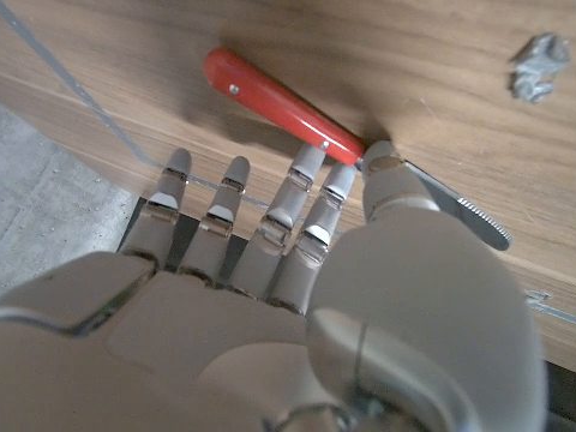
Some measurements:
### Depth check: which is nearer the camera, the spot at (89, 91) or the spot at (279, 60)?
the spot at (279, 60)

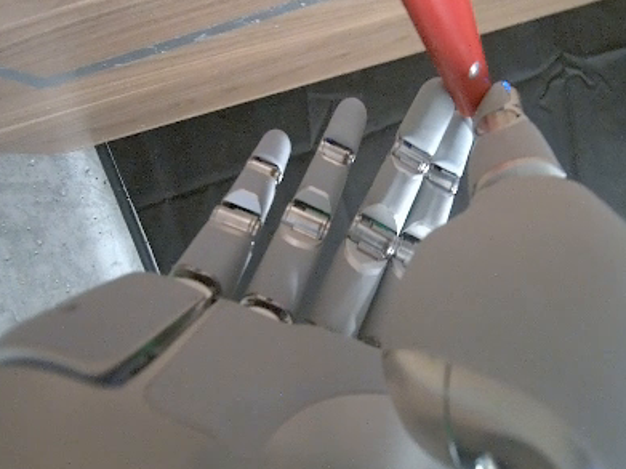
### Depth check: which is nearer the camera, the spot at (399, 60) or the spot at (208, 52)?
the spot at (208, 52)

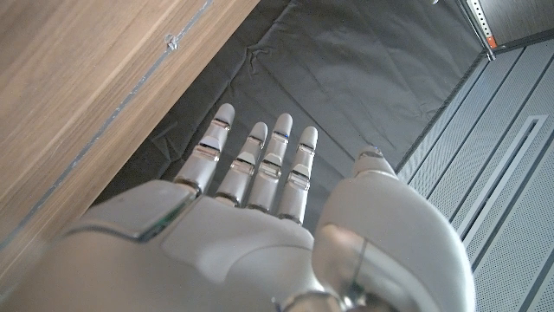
### Depth check: which is nearer the camera, the spot at (81, 94) or the spot at (67, 22)?
the spot at (67, 22)

